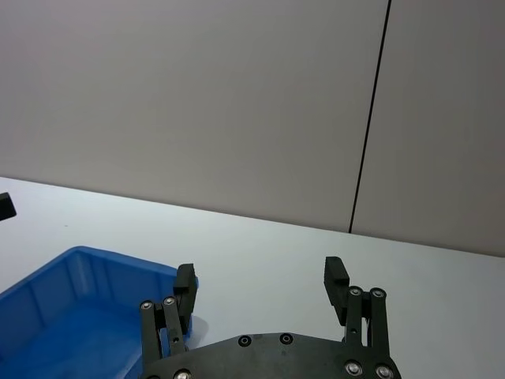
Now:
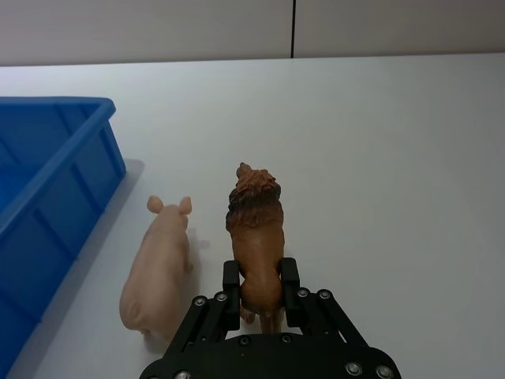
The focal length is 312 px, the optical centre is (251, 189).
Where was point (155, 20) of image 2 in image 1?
[240, 184]
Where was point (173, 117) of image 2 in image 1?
[239, 277]
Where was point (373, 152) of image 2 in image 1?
[416, 360]
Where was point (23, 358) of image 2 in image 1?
out of view
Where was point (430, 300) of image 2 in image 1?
out of view
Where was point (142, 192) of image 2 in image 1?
hidden
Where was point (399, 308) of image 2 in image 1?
out of view
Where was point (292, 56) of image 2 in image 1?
[350, 230]
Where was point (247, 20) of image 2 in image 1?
[314, 196]
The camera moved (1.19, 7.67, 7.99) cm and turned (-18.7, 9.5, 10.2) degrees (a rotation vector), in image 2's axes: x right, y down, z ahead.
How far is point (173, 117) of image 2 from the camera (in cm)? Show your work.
Match in image 1: (239, 277)
Lens distortion: small
Without the rotation = (239, 277) rotated by (18.7, -9.5, -10.2) degrees = (194, 179)
Shift in y = 179 - 117 = 62 px
Pixels from centre = 179 - 189 = -10 px
Depth = (focal length * move down - pixels from centre * move ahead) / shift = (312 * 7.67 - (-10) * 7.99) / 62 = (2393.04 - (-79.9)) / 62 = 2472.94 / 62 = 39.9 cm
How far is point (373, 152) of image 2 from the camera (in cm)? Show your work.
Match in image 1: (416, 360)
Lens distortion: small
Without the rotation = (416, 360) rotated by (18.7, -9.5, -10.2) degrees = (357, 216)
Shift in y = 216 - 152 = 64 px
Pixels from centre = 216 - 189 = 27 px
Depth = (focal length * move down - pixels from centre * move ahead) / shift = (312 * 7.67 - 27 * 7.99) / 64 = (2393.04 - 215.73) / 64 = 2177.31 / 64 = 34.0 cm
